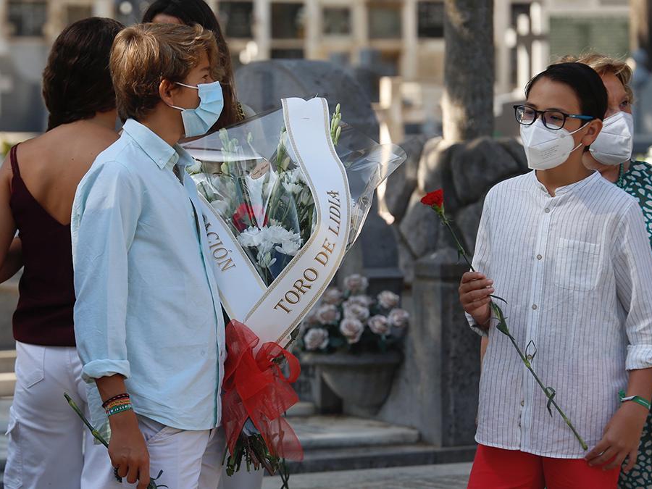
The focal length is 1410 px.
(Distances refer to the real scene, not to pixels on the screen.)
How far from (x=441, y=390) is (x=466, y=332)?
32 cm

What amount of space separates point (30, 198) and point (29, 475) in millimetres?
710

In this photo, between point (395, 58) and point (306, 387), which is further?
point (395, 58)

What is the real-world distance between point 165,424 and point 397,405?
459 cm

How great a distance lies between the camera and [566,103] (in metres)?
3.43

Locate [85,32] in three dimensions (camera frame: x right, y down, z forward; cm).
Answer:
(-64, -56, 374)

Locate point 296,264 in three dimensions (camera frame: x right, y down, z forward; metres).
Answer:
(-0.07, 0.05, 3.39)

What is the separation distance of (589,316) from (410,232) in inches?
220

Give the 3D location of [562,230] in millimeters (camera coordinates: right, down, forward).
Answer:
(575, -33, 3412)

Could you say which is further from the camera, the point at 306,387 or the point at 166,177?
the point at 306,387

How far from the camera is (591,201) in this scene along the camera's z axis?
3.42 metres

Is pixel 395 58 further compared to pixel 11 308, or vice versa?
pixel 395 58

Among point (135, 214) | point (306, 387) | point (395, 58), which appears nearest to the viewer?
point (135, 214)

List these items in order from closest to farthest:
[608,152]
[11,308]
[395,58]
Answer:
[608,152], [11,308], [395,58]

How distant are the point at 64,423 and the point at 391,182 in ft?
20.9

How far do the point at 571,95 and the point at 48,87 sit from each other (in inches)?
54.9

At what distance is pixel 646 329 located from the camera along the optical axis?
3345 mm

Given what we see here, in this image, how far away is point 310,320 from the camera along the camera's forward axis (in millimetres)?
7732

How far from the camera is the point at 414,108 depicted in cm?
3757

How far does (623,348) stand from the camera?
135 inches

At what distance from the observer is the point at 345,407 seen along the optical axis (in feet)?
26.2

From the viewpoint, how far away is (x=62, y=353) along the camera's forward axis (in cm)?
356

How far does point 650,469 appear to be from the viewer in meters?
3.61
